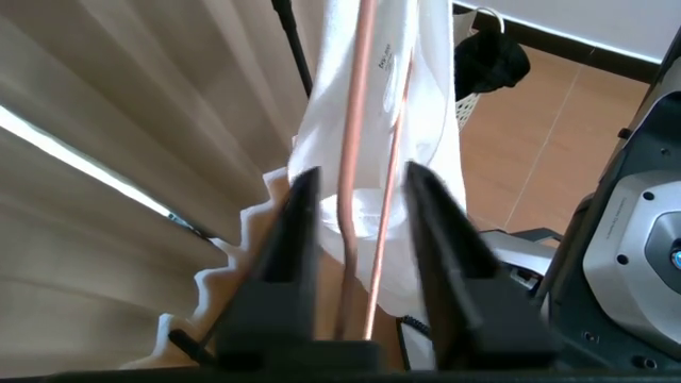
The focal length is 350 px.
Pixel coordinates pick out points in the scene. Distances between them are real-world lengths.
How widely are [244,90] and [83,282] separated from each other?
1.927ft

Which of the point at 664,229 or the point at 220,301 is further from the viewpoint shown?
the point at 220,301

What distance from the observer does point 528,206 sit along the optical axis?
45.86 inches

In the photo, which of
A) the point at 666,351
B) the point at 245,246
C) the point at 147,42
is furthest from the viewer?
the point at 245,246

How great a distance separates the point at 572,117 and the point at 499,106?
0.857ft

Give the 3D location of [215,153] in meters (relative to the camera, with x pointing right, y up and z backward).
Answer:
(-0.329, 0.104, -0.943)

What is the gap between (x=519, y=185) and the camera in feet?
3.952

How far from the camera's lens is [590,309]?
0.268 metres

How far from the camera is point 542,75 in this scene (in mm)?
1385

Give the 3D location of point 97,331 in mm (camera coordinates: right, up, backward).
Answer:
(-613, -358, -881)

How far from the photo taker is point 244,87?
905 millimetres

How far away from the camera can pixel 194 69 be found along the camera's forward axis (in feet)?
2.490

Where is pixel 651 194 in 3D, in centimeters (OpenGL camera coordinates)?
(27.3, -0.2, -29.6)

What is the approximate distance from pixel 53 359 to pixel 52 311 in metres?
0.147

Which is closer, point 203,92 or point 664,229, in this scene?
point 664,229

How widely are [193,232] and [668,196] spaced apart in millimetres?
1047

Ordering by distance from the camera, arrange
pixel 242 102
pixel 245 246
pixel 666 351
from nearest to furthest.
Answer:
pixel 666 351
pixel 242 102
pixel 245 246

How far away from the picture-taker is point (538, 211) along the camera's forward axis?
115.3cm

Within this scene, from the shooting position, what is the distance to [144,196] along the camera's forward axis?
823 mm

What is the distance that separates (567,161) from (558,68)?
0.436m

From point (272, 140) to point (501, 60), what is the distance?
731 mm

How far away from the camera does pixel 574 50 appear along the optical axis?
1.384 m

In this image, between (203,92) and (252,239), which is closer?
(203,92)
